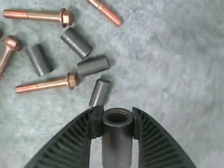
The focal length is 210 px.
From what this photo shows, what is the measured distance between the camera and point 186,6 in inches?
8.97

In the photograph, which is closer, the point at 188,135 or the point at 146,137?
the point at 146,137

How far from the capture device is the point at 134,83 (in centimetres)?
25.2

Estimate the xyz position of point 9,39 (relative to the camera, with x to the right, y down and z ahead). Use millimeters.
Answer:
(-110, -48, 231)

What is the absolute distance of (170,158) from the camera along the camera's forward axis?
0.288 feet

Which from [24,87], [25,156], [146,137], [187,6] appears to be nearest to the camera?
[146,137]

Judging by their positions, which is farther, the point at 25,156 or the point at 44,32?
the point at 25,156

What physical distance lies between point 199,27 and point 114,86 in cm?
12.3

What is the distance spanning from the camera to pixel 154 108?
0.847 ft

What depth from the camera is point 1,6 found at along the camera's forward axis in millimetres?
238

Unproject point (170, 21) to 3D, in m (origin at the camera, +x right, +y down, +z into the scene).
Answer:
(0.068, -0.072, 0.233)

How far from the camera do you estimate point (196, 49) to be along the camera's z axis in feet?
0.783

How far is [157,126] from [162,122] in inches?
6.27

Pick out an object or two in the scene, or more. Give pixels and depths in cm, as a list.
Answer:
- black sleeve [116, 140]: 12.1 cm

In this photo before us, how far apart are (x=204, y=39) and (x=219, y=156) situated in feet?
0.519

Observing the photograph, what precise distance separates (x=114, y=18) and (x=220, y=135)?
0.658 ft

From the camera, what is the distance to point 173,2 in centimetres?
22.8

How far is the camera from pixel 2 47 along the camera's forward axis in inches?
9.80
